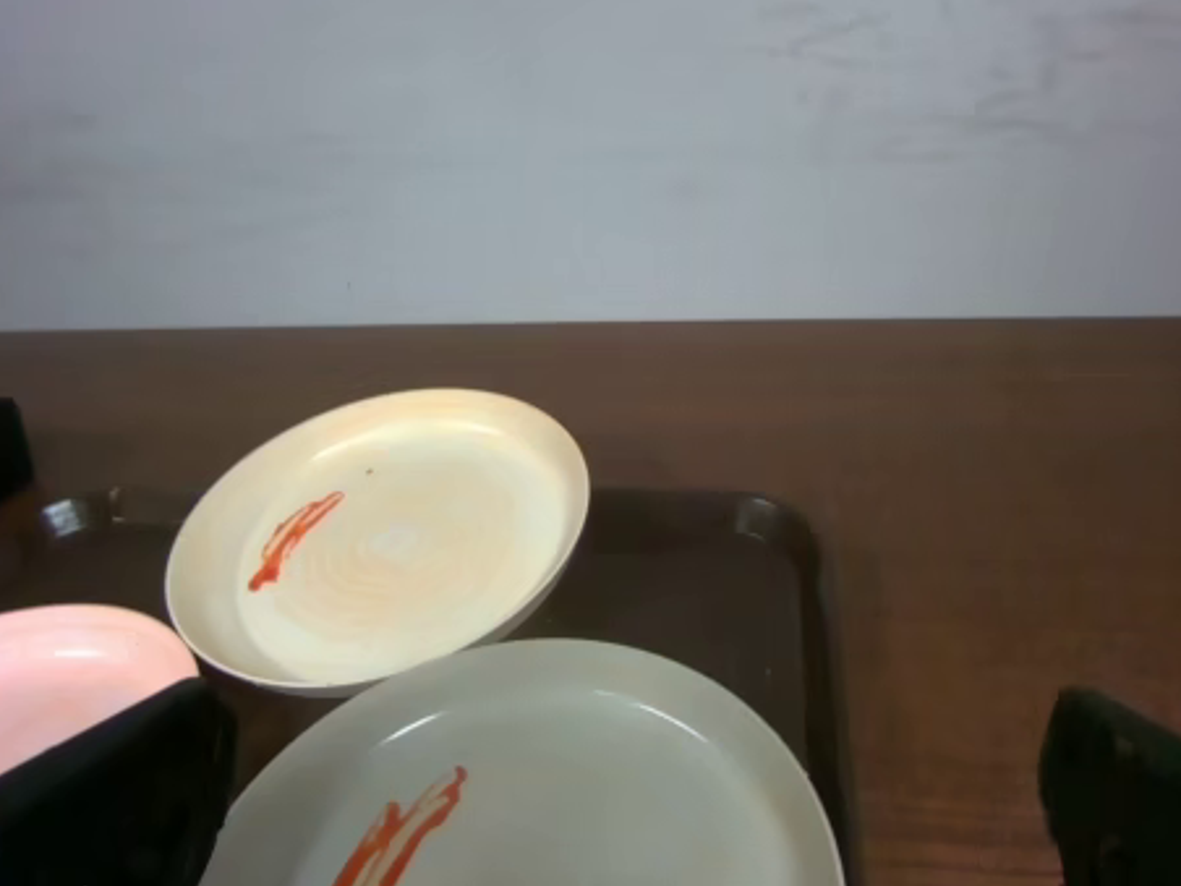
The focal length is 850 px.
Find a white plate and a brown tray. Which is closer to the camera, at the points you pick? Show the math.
White plate: pixel (573, 769), depth: about 29.0 cm
Brown tray: pixel (696, 584), depth: about 37.3 cm
Comparison: 29.0 < 37.3
Answer: white plate
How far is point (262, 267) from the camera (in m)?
0.67
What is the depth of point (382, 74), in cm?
58.0
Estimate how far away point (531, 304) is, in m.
0.65
